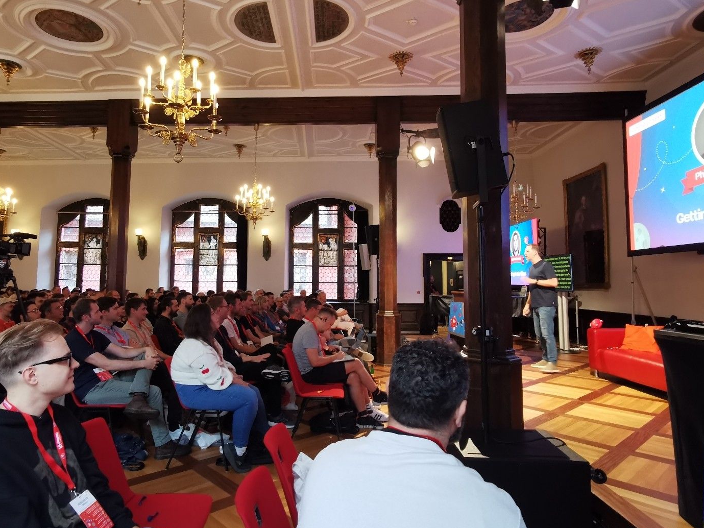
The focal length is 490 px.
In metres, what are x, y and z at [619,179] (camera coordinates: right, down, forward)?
(4.23, -1.37, 8.26)

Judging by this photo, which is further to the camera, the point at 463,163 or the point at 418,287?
the point at 418,287

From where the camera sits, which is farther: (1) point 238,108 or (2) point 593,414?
(1) point 238,108

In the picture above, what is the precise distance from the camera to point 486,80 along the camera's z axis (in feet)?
9.88

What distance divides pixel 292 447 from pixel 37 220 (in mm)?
12371

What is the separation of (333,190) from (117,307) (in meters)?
8.07

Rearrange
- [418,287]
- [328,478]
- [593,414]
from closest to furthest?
[328,478] → [593,414] → [418,287]

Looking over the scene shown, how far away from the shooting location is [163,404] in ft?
12.4

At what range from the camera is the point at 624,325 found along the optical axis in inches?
328

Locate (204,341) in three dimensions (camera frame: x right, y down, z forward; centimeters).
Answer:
(-103, 53, 336)

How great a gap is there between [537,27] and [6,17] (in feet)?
19.9

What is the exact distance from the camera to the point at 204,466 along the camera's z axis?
3.39m

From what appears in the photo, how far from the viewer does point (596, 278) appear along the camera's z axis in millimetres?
8947

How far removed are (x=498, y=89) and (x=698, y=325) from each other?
1.63 metres

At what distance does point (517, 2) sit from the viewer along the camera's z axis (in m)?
5.21

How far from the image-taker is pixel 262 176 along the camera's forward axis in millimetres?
11822

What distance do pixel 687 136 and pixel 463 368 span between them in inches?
235

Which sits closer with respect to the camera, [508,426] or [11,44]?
[508,426]

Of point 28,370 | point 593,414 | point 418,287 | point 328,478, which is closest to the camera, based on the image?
point 328,478

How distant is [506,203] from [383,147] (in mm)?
4818

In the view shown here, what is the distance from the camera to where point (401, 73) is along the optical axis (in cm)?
696

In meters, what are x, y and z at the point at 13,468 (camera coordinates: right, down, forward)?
(-0.91, 0.55, 1.27)

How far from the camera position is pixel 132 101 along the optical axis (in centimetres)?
749
